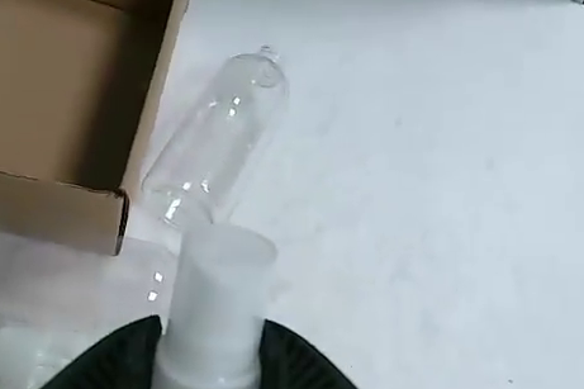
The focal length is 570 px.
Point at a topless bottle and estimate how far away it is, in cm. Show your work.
Position in the image: (218, 142)
Endpoints: (186, 115), (250, 156)
Apparent span = sqrt((250 - 186)^2 + (156 - 115)^2) = 76 px
Real span ≈ 3.9 cm
Depth = focal length * real span / apparent span = 570 * 3.9 / 76 = 29.2 cm
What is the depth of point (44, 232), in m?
0.244
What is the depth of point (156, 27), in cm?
31.7
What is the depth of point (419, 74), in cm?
35.1
